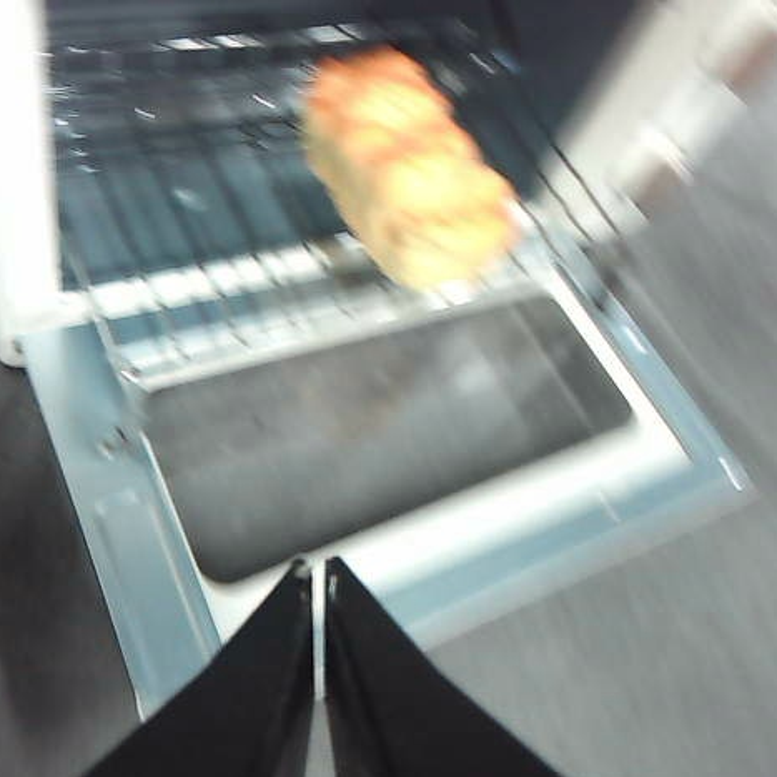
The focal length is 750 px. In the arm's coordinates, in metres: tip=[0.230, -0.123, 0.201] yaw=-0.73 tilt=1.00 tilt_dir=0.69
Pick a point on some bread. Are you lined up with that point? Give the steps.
Bread: pixel (405, 175)
Spot straight below the gripper: (207, 757)
Error right in the picture ≈ 0.046 m
Error up in the picture ≈ 0.182 m
Picture right, in the arm's axes = (cos(yaw), sin(yaw)) = (cos(-0.73), sin(-0.73)) = (0.745, -0.667)
Picture up, in the arm's axes = (-sin(yaw), cos(yaw)) = (0.667, 0.745)
Move = error right × picture right + error up × picture up = 0.046 × (0.745, -0.667) + 0.182 × (0.667, 0.745) = (0.156, 0.105) m
New position = tip + move = (0.230, -0.123) + (0.156, 0.105) = (0.386, -0.018) m
Distance to move = √(0.156² + 0.105²) = 0.188 m
Lined up (within 0.02 m)? 0.188 ≥ 0.02, so no
